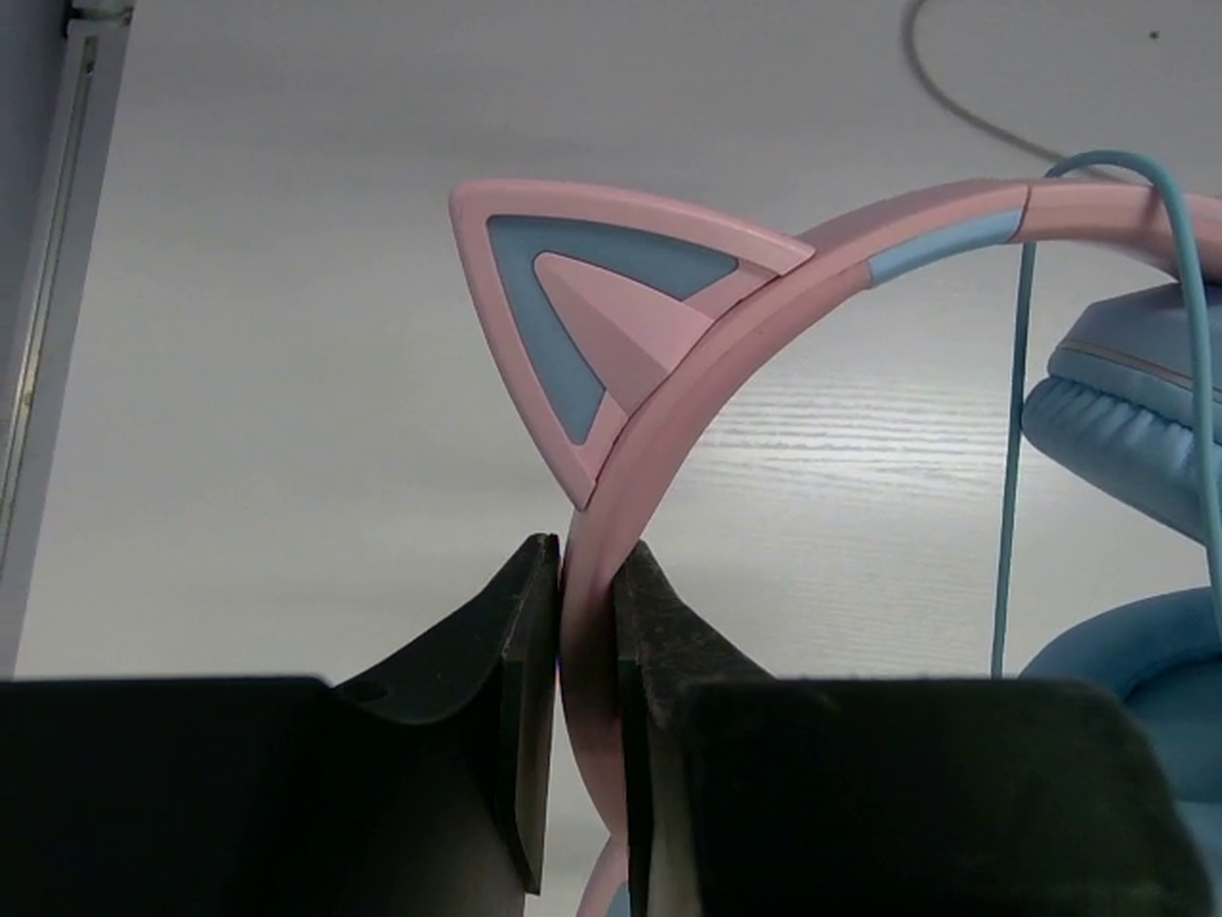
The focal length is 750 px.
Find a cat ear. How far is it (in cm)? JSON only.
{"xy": [596, 285], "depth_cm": 10.5}
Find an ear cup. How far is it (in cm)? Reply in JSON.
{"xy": [1110, 415], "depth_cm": 12.1}
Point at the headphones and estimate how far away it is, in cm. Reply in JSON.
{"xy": [631, 306], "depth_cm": 10.6}
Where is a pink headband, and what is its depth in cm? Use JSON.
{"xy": [669, 358], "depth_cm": 10.8}
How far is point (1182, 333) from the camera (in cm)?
11.4
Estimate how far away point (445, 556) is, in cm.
40.1
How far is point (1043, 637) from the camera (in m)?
0.40
